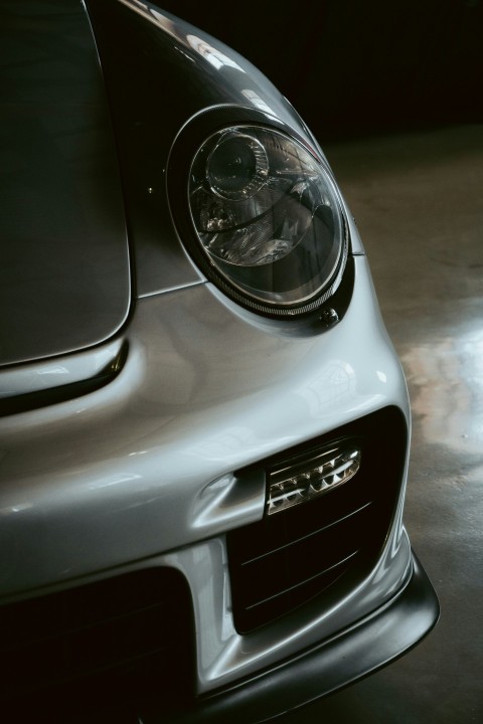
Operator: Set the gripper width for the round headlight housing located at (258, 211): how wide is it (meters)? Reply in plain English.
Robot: It's about 0.20 meters across.
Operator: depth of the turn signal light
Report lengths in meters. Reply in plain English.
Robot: I'd say 1.58 meters.
